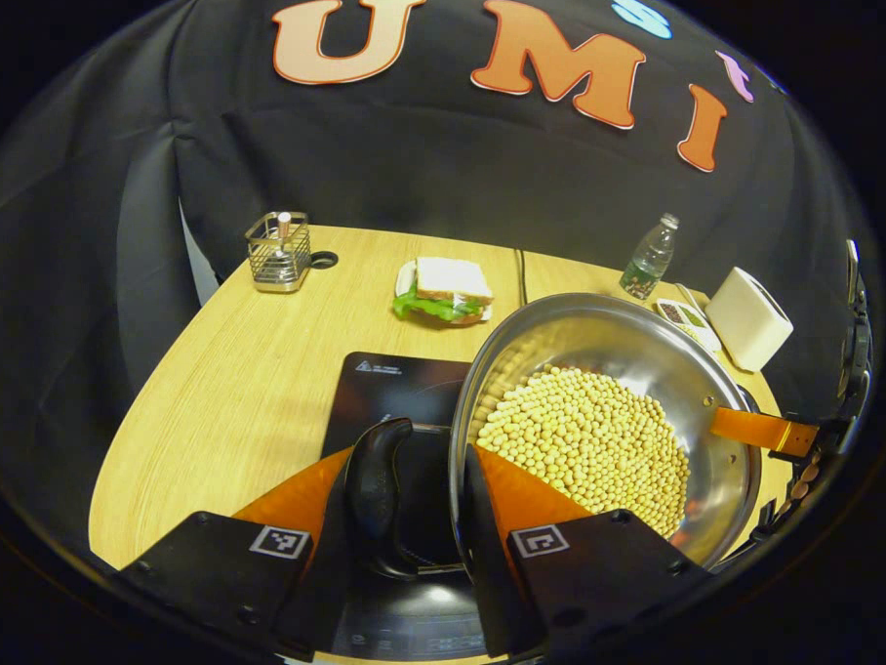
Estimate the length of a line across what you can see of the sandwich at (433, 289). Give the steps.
Real span ≈ 14.7 cm
Edge pixels: (396, 285), (492, 296)
Apparent span = √((492 - 396)² + (296 - 285)²) = 97 px
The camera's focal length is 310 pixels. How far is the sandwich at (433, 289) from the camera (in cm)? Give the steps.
Distance from the camera = focal length · real span / apparent span = 310 · 14.7 / 97 = 47.0 cm
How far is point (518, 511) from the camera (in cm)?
7.9
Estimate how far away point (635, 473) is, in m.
0.165
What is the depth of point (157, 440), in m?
0.231
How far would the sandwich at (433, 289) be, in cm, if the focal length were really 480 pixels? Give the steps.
Distance from the camera = focal length · real span / apparent span = 480 · 14.7 / 97 = 72.7 cm
